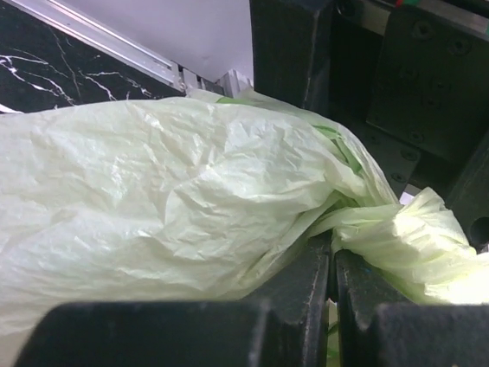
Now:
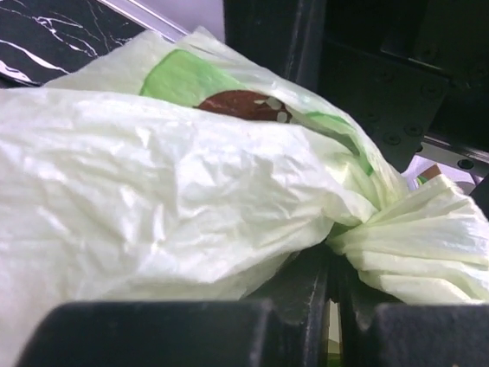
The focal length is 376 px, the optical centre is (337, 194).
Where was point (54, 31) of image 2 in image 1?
[14, 70]
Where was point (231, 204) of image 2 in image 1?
moved
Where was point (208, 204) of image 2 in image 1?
moved
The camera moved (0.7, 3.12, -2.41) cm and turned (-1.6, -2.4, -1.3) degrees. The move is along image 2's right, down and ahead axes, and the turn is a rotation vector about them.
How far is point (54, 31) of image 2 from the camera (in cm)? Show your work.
Match in image 1: (14, 70)
Lens distortion: too large to triangulate
Depth ≈ 32.7 cm
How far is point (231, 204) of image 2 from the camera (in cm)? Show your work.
Match in image 1: it moved, so can't triangulate
Depth ≈ 7.6 cm
